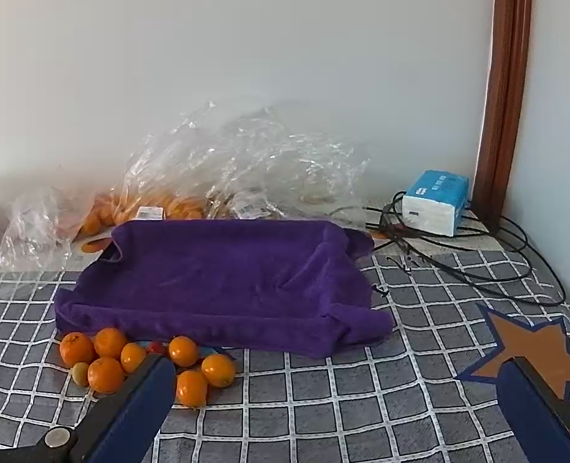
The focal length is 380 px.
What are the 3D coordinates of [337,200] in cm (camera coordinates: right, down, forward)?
(8.7, -5.2, 62.9)

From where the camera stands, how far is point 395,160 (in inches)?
26.99

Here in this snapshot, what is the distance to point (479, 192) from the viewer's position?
0.682 m

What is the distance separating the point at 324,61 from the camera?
0.599 metres

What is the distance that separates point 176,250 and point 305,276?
8.19 inches

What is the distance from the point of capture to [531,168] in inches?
22.10

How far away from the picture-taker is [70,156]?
66.3 centimetres

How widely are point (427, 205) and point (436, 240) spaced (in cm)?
5.8

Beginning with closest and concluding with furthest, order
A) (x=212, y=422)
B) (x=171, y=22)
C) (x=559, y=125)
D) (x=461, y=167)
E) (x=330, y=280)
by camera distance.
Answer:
(x=212, y=422) < (x=330, y=280) < (x=559, y=125) < (x=171, y=22) < (x=461, y=167)

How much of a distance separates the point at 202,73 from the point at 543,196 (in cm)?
62.3

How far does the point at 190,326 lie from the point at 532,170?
0.601 metres

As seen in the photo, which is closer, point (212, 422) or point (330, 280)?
point (212, 422)

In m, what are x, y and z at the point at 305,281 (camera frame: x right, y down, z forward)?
(0.026, 0.062, 0.467)

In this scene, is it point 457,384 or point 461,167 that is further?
point 461,167

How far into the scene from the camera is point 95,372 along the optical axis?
32.8 cm

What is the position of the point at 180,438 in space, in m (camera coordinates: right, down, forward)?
(-0.099, 0.181, 0.292)

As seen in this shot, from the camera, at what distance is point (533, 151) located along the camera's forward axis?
54.9 cm

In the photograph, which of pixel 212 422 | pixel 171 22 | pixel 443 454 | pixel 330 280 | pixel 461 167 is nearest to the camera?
pixel 443 454

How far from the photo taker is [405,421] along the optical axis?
290mm

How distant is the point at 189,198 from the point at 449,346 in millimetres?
472

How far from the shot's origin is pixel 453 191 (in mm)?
574

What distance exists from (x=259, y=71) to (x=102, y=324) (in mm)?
463

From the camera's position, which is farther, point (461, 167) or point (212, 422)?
point (461, 167)
